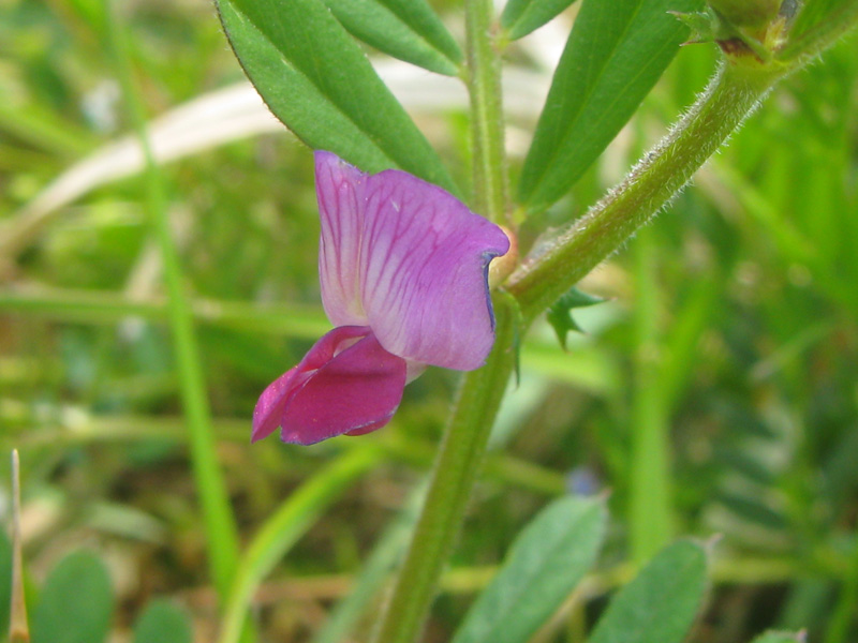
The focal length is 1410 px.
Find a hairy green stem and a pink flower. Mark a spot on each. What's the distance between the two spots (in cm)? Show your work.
Hairy green stem: pixel (644, 187), depth ≈ 9.4 cm
Pink flower: pixel (385, 301), depth ≈ 9.1 cm
Gap across the image ≈ 1.9 cm
Depth gap = 9.4 - 9.1 = 0.3 cm
Straight-line distance = √(gap across the image² + depth gap²) = √(1.9² + 0.3²) = 1.9 cm
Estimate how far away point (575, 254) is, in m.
0.097
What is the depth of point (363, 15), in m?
0.107
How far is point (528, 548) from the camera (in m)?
0.130
